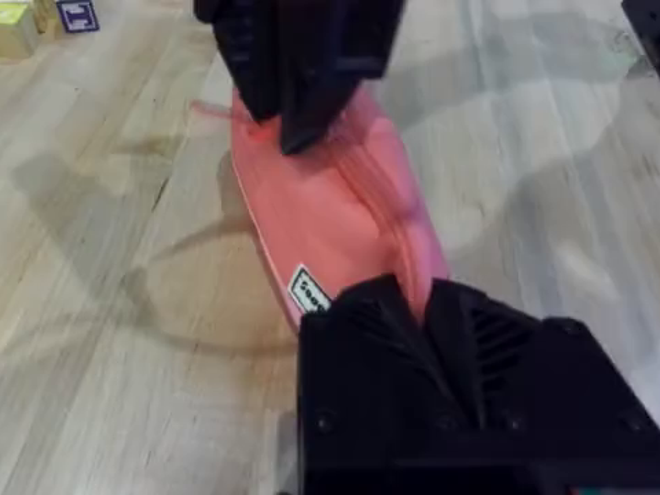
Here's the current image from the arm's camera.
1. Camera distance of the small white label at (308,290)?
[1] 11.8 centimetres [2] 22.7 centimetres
2
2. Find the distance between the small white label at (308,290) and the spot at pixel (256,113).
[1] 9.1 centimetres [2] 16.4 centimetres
1
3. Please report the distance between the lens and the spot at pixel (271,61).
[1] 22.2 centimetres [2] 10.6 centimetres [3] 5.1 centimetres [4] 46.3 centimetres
1
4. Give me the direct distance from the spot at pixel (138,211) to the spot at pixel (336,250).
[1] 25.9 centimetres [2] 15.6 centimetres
2
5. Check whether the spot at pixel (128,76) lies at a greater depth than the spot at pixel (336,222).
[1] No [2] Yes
2
